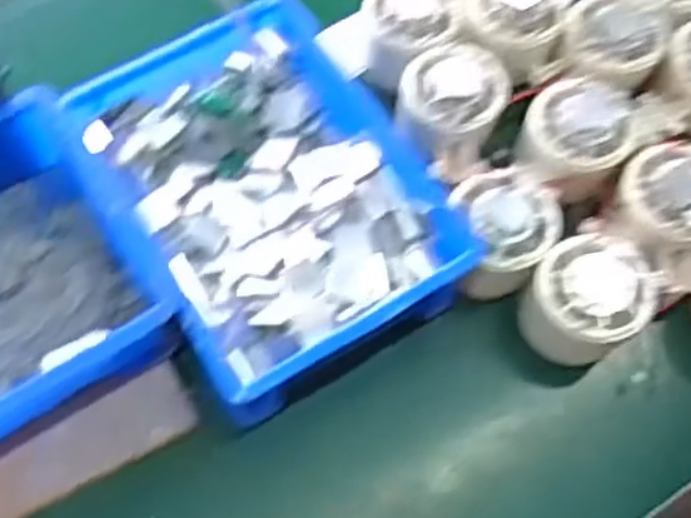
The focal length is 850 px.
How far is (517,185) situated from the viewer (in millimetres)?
464

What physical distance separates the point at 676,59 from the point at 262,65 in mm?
241

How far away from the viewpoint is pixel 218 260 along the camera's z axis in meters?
0.448

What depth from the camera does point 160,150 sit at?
1.535ft

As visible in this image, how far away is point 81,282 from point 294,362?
12.3 centimetres

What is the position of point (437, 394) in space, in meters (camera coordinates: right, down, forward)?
(0.055, 0.082, 0.522)

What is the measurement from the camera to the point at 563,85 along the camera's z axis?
49.1cm

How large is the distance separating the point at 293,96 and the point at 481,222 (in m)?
0.127

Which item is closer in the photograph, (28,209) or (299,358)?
(299,358)

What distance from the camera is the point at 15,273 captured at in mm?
418

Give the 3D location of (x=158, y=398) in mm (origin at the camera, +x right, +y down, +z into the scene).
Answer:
(-97, 73, 436)

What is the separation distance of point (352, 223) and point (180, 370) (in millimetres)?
119

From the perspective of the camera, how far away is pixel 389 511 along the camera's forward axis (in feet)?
1.695

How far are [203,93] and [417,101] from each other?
0.398ft

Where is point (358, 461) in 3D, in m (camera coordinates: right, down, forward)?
(0.007, 0.122, 0.519)

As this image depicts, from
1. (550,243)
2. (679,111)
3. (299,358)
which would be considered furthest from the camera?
(679,111)

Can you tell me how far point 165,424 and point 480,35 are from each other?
287 mm

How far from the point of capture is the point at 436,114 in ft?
1.569

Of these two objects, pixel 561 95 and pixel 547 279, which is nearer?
pixel 547 279

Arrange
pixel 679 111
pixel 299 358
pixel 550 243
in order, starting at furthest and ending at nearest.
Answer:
pixel 679 111
pixel 550 243
pixel 299 358

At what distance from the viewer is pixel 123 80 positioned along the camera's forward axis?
1.484 ft

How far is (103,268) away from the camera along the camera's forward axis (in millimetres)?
439

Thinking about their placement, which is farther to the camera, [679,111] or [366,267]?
[679,111]
